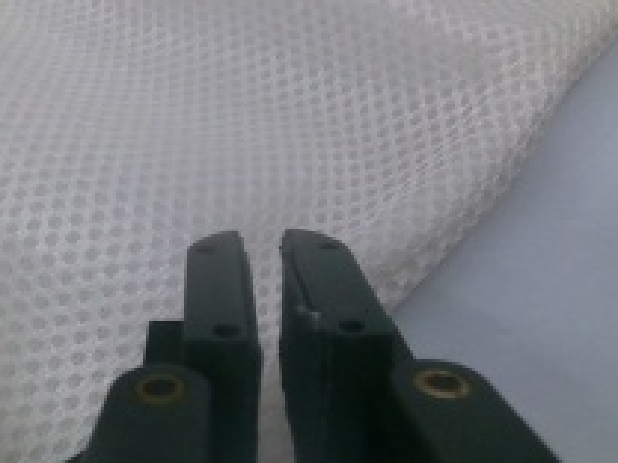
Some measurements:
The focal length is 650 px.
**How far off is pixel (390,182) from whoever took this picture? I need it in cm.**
I'd estimate 15 cm.

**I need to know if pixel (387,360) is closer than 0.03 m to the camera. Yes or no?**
No.

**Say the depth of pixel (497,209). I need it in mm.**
About 152 mm from the camera.

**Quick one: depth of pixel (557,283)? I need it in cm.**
Maybe 15 cm.

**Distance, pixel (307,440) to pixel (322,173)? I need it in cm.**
9 cm

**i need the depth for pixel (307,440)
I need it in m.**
It's roughly 0.08 m from the lens.

